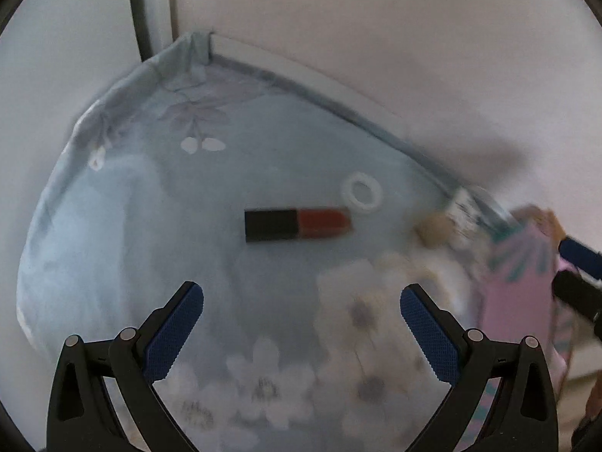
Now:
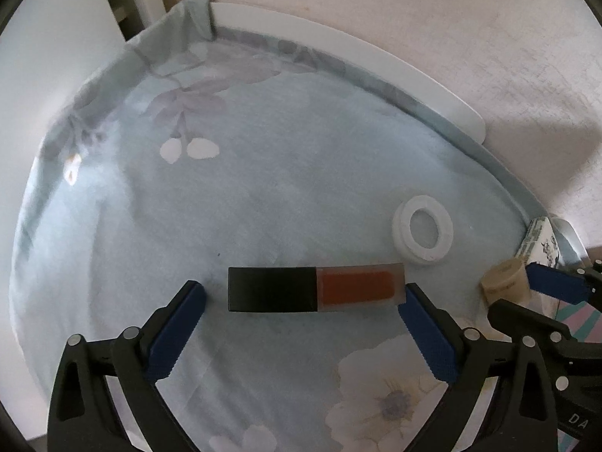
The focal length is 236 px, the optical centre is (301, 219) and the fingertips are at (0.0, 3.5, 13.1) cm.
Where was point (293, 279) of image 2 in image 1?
[283, 217]
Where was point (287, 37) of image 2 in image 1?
[267, 68]
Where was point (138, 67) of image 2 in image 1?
[155, 81]
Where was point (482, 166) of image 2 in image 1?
[406, 155]
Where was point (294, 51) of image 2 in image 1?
[272, 79]
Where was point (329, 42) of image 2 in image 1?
[296, 73]
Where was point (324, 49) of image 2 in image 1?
[292, 78]
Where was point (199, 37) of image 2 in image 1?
[198, 62]
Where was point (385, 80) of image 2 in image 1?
[335, 100]
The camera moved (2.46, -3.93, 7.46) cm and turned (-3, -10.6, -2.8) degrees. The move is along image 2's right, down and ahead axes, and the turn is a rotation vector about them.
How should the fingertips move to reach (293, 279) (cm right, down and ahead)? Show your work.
In image 1: (283, 217)
Lens distortion: small
Corrected for the turn = (283, 217) rotated by (3, 10.6, 2.8) degrees = (327, 205)
Parallax in y = 205 - 279 = -74 px
Pixels from centre = 205 - 219 = -14 px
Depth = (focal length × move down - pixels from centre × move ahead) / parallax = (236 × (-3.93) - (-14) × 7.46) / (-74) = (-927.48 - (-104.44)) / (-74) = -823.04 / (-74) = 11.1 cm
Right of the camera = (x - centre x) × depth / focal length = (293 - 301) × 11.1 / 236 = -0.4 cm
Down from the camera = (y - centre y) × depth / focal length = (279 - 219) × 11.1 / 236 = 2.8 cm
Offset = (right, down, depth) - fingertips = (-0.4, 2.8, 11.1) - (0.0, 3.5, 13.1) = (-0.4, -0.7, -2.0) cm
Would closing now pinch that exact spot? maybe
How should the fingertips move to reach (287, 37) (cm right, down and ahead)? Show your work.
In image 1: (267, 68)
Lens distortion: significant, but it mostly cancels in the depth
Corrected for the turn = (267, 68) rotated by (3, 10.6, 2.8) degrees = (318, 51)
Parallax in x = 318 - 287 = 31 px
Pixels from centre = 318 - 301 = 17 px
Depth = (focal length × move right - pixels from centre × move ahead) / parallax = (236 × 2.46 - 17 × 7.46) / 31 = (580.56 - 126.82) / 31 = 453.74 / 31 = 14.6 cm
Right of the camera ≈ -1.2 cm
Down from the camera ≈ -14.5 cm
Offset = (right, down, depth) - fingertips = (-1.2, -14.5, 14.6) - (0.0, 3.5, 13.1) = (-1.2, -18.0, 1.5) cm
Would closing now pinch that exact spot? no
